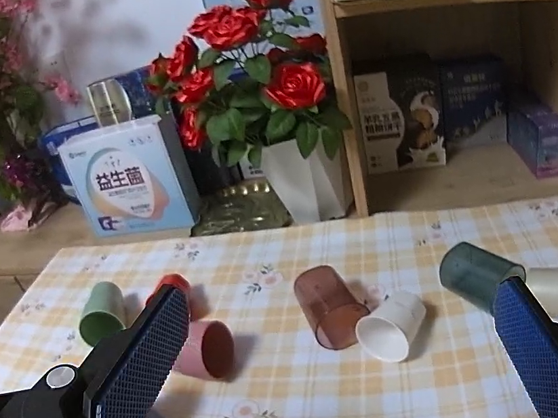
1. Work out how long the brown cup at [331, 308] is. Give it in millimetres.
The longest measurement of the brown cup at [331, 308] is around 105 millimetres.
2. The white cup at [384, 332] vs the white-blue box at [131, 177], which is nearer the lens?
Between the white cup at [384, 332] and the white-blue box at [131, 177], the one that comes first in depth is the white cup.
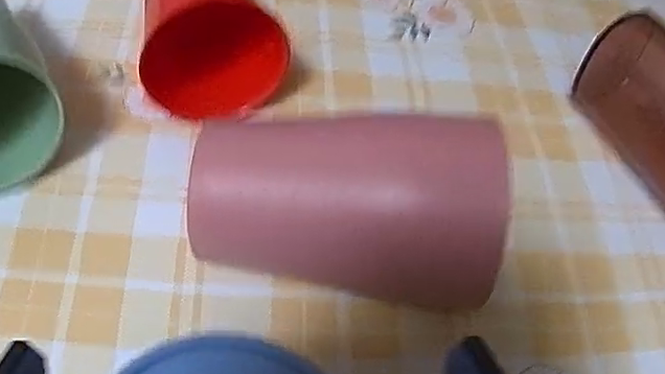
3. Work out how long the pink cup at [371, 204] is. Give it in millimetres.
The longest measurement of the pink cup at [371, 204] is around 104 millimetres.
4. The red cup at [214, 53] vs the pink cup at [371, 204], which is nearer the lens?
Between the red cup at [214, 53] and the pink cup at [371, 204], the one that comes first in depth is the pink cup.
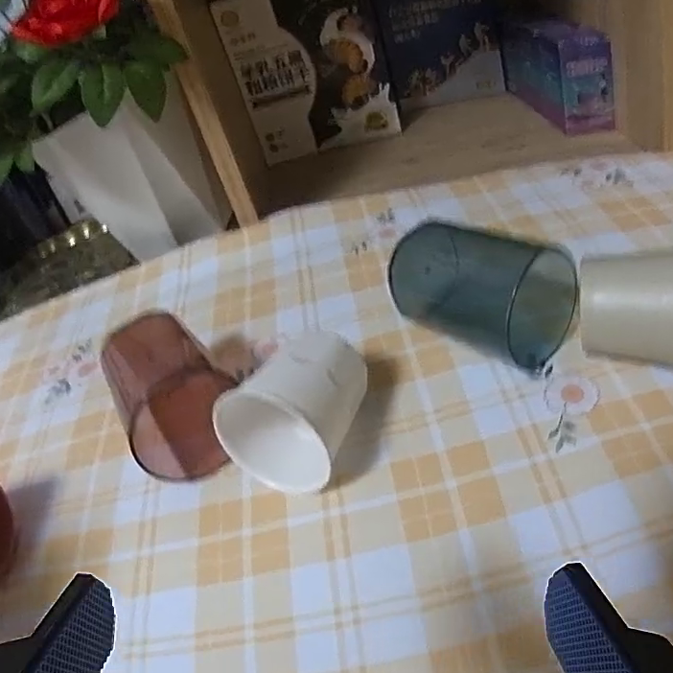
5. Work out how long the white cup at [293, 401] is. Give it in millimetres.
The longest measurement of the white cup at [293, 401] is around 84 millimetres.
